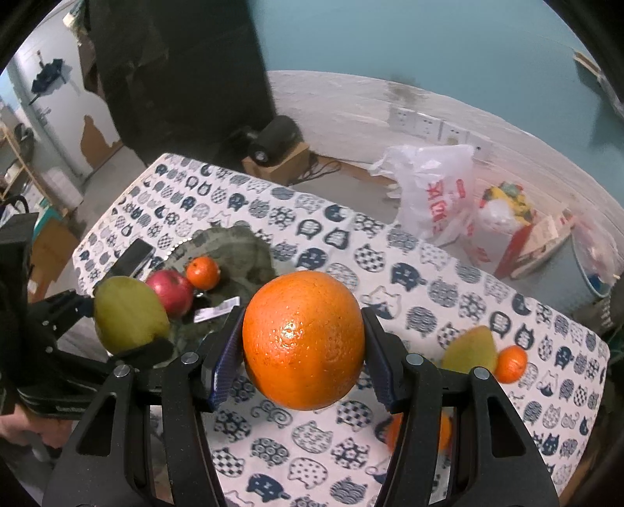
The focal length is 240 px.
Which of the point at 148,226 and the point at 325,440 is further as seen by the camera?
the point at 148,226

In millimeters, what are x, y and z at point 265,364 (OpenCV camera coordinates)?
(-13, 41, 81)

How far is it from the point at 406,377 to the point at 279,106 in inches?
41.59

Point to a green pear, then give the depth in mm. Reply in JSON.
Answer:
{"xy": [131, 316], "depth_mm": 138}

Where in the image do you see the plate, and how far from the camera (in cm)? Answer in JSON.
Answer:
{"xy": [242, 250], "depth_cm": 36.3}

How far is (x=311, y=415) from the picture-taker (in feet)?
0.72

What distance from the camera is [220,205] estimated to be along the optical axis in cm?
42.5

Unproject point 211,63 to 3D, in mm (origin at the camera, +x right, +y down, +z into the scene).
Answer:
(-293, -618, 566)

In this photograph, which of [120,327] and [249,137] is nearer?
[120,327]

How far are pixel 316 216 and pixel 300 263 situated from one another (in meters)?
0.08

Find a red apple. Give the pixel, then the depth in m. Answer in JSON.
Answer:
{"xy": [172, 291], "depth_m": 0.280}

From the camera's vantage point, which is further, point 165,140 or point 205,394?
point 165,140

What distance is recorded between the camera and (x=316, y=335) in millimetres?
80

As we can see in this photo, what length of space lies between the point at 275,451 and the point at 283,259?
0.25 metres

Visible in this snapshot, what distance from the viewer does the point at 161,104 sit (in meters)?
0.53

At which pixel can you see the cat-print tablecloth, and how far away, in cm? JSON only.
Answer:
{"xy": [429, 281], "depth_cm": 27.3}

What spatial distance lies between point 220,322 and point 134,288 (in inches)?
6.06

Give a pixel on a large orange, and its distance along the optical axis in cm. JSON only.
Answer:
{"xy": [303, 340], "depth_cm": 7.9}

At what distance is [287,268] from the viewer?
1.020ft

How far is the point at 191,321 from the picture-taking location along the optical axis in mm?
306

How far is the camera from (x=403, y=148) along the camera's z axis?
0.60 m

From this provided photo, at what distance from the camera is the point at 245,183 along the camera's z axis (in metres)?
0.41
